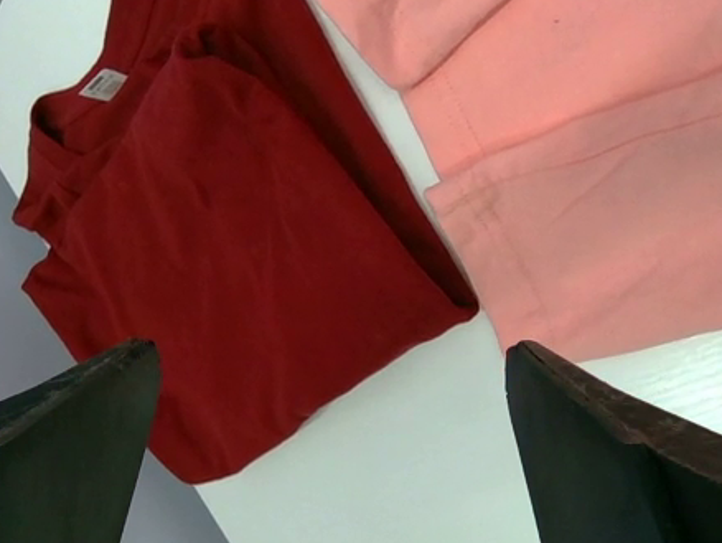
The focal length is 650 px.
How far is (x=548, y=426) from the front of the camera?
0.374 feet

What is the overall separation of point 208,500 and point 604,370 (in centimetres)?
31.6

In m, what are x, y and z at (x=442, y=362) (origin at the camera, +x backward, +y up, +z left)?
(-0.322, -0.045, -0.041)

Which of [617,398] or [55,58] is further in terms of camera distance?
[55,58]

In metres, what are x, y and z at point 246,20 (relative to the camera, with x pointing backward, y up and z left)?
(-0.310, 0.121, 0.055)

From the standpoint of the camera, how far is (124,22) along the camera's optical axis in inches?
14.45

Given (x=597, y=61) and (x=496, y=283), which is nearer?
(x=597, y=61)

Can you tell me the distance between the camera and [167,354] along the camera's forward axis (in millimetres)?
404

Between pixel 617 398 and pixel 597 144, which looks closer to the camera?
pixel 617 398

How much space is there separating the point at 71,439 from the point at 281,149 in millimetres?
220

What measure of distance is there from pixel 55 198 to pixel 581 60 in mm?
335

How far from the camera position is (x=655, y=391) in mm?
267

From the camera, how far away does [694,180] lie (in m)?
0.229

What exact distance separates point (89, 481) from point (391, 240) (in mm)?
193

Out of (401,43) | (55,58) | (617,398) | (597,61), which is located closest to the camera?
(617,398)

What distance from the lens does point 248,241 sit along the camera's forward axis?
0.341 meters

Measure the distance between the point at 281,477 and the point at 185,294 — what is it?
135 mm

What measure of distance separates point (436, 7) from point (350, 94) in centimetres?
6.1

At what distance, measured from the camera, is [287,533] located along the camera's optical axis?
42.9 centimetres

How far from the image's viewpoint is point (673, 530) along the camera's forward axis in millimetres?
70

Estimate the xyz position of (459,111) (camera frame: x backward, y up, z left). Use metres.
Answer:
(-0.277, 0.068, -0.042)

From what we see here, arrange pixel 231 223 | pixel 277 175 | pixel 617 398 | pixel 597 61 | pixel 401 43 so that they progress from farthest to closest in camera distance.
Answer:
pixel 231 223 → pixel 277 175 → pixel 401 43 → pixel 597 61 → pixel 617 398

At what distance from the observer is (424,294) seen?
0.939 feet
